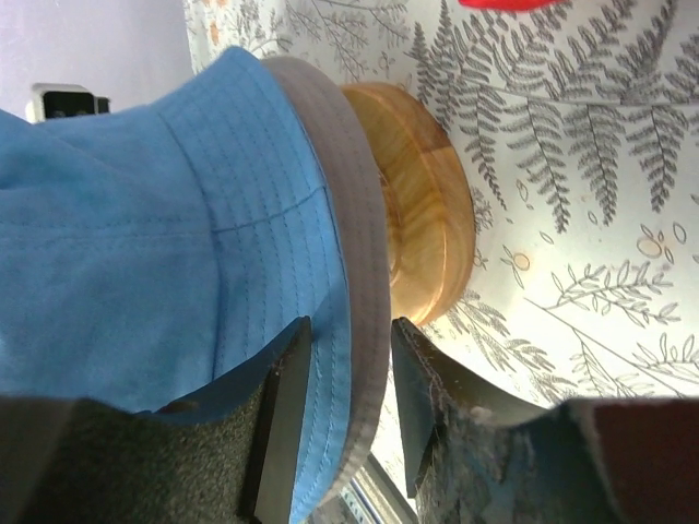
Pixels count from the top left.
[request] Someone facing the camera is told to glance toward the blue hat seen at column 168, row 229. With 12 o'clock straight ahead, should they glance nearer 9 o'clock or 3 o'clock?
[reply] 3 o'clock
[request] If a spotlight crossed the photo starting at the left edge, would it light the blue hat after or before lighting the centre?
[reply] before
